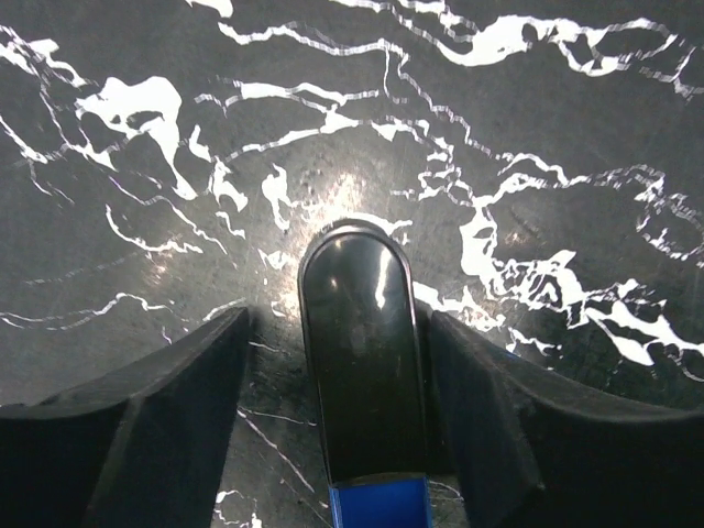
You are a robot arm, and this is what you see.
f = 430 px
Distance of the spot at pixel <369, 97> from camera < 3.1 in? no
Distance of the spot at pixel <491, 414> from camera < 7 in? yes
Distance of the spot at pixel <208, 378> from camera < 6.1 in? yes
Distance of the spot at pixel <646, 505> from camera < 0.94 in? no
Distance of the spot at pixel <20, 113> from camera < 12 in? yes
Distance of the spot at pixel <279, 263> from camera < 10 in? yes
